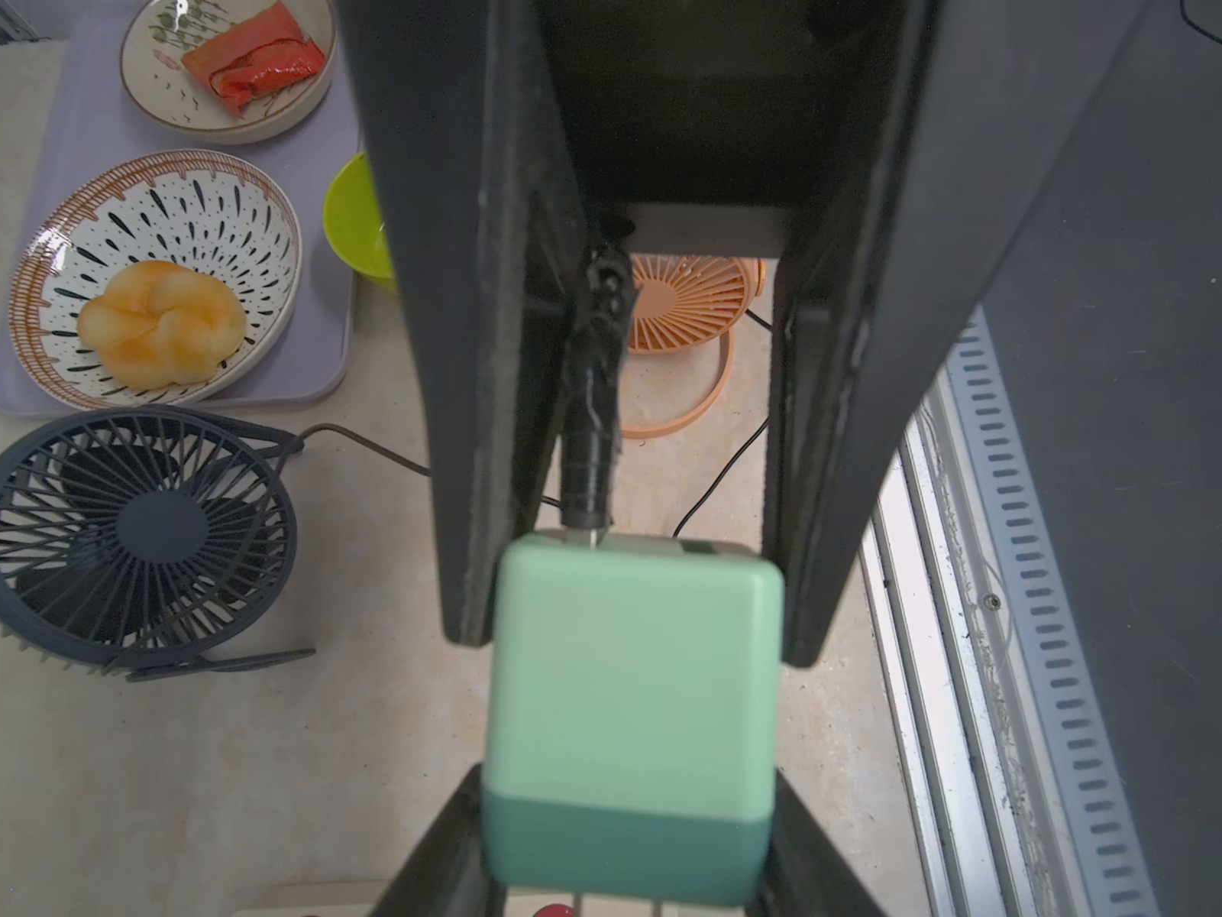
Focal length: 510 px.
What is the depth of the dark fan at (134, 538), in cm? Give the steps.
True size ≈ 12.8 cm
Opposite edges: (126, 408), (143, 679)
Apparent size = sqrt((143 - 126)^2 + (679 - 408)^2) = 272 px
Distance = focal length * true size / apparent size = 510 * 12.8 / 272 = 24.0 cm
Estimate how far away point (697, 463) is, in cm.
35.9
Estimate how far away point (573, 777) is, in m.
0.067
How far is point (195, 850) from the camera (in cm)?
30.7
